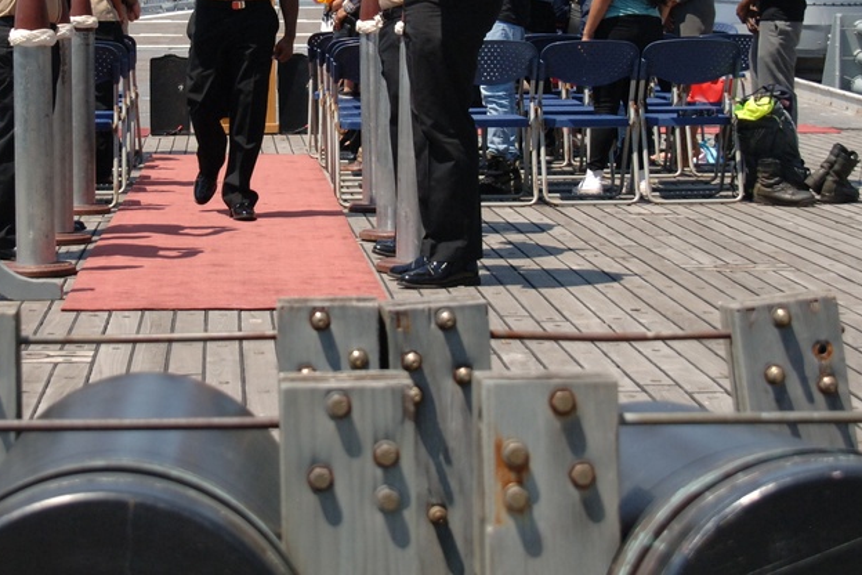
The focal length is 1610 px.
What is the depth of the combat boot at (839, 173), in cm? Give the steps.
Edges: (836, 142), (836, 204)
Physical size ≈ 39.2 cm
Size in pixels = 204 - 142 = 62 px
Depth = focal length * physical size / size in pixels = 1610 * 39.2 / 62 = 1017.9 cm
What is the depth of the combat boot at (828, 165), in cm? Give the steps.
Edges: (844, 145), (811, 189)
Physical size ≈ 35.0 cm
Size in pixels = sqrt((844 - 811)^2 + (189 - 145)^2) = 55 px
Depth = focal length * physical size / size in pixels = 1610 * 35.0 / 55 = 1024.5 cm
